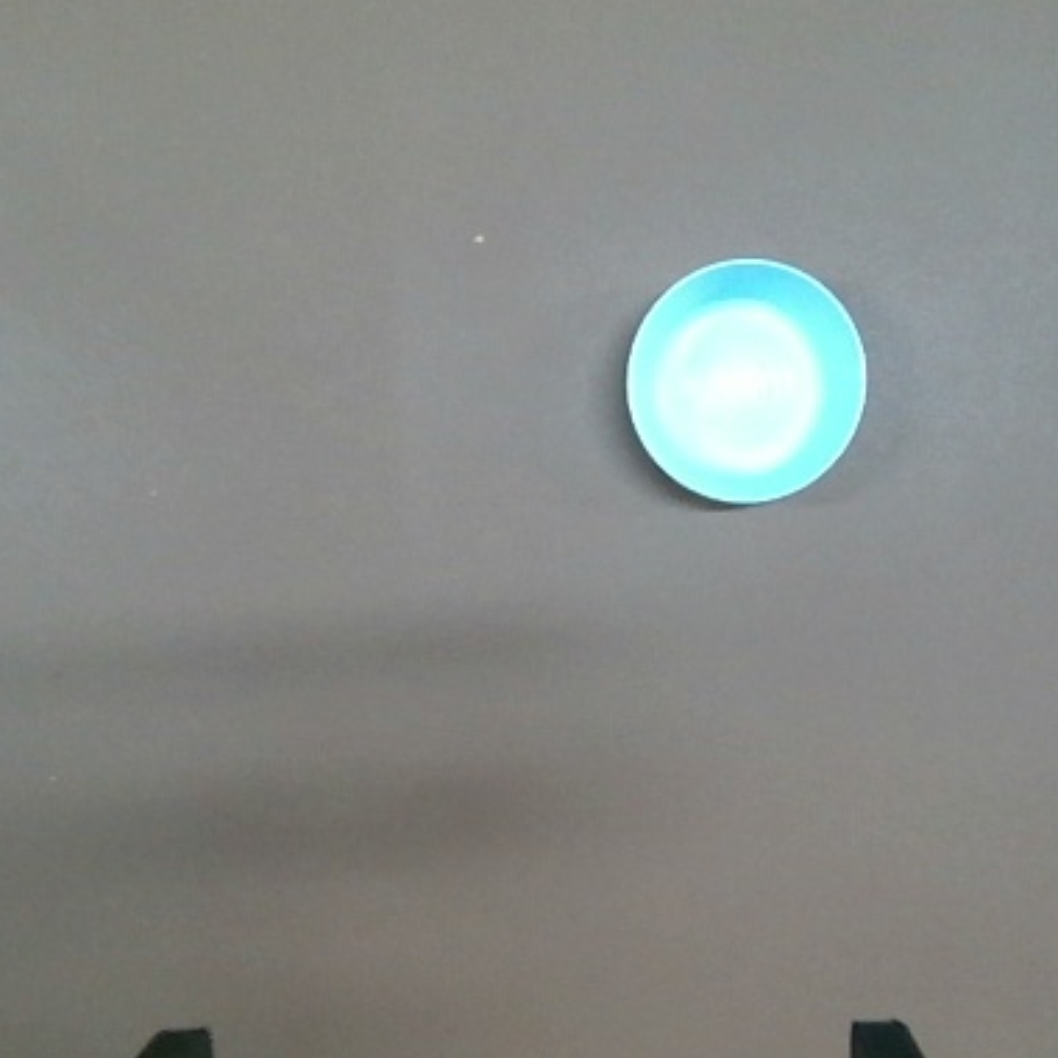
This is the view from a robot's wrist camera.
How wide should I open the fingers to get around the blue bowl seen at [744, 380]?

12.3 cm

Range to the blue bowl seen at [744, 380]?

57.6 cm

